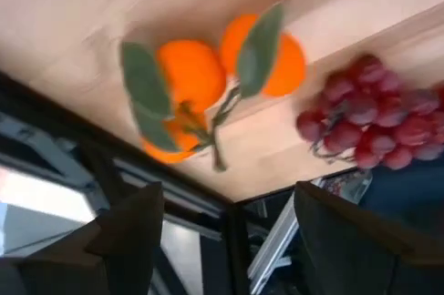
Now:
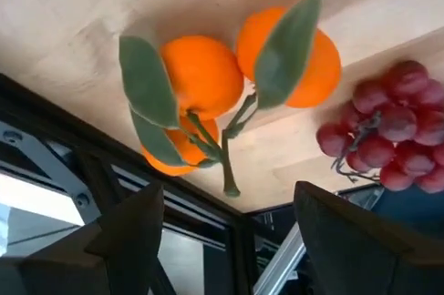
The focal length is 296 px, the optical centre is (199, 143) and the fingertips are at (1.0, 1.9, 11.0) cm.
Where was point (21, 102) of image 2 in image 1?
[33, 103]
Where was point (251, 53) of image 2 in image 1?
[231, 53]
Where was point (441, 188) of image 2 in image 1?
[404, 165]
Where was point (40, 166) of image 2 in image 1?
[50, 161]
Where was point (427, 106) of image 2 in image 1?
[385, 93]
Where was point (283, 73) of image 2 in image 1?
[257, 69]
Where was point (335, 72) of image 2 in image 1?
[302, 66]
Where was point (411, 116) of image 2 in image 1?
[372, 102]
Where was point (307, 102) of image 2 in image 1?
[281, 92]
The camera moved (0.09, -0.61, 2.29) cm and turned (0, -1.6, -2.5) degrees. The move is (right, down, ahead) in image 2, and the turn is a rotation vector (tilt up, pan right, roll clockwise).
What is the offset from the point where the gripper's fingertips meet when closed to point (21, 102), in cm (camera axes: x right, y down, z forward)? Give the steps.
Same point in image 1: (33, 103)
Lens distortion: small
Without the rotation = (33, 103) rotated by (0, 1.6, 2.5) degrees = (46, 97)
Disparity in x = 46 - 21 = 25 px
Pixels from centre = 46 - 199 = -153 px
Depth = (focal length · move right - pixels from centre · move ahead) / disparity = (296 · 0.09 - (-153) · 2.29) / 25 = (26.64 - (-350.37)) / 25 = 377.01 / 25 = 15.1 cm
Right of the camera = (x - centre x) · depth / focal length = (21 - 199) · 15.1 / 296 = -9.1 cm
Down from the camera = (y - centre y) · depth / focal length = (102 - 143) · 15.1 / 296 = -2.1 cm
From the fingertips = (right, down, depth) - fingertips = (-9.1, -2.1, 15.1) - (1.0, 1.9, 11.0) = (-10.1, -4.0, 4.1) cm
Would closing now pinch that exact spot? no
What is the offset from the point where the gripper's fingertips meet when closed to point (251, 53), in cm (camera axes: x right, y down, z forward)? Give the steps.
Same point in image 1: (231, 53)
Lens distortion: small
Without the rotation = (231, 53) rotated by (0, 1.6, 2.5) degrees = (243, 54)
Disparity in x = 243 - 251 = -8 px, too small to triangulate
Depth by eye ≈ 11.1 cm
Right of the camera = (x - centre x) · depth / focal length = (251 - 199) · 11.1 / 296 = 1.9 cm
Down from the camera = (y - centre y) · depth / focal length = (53 - 143) · 11.1 / 296 = -3.4 cm
From the fingertips = (right, down, depth) - fingertips = (1.9, -3.4, 11.1) - (1.0, 1.9, 11.0) = (0.9, -5.3, 0.1) cm
Would closing now pinch that exact spot? no
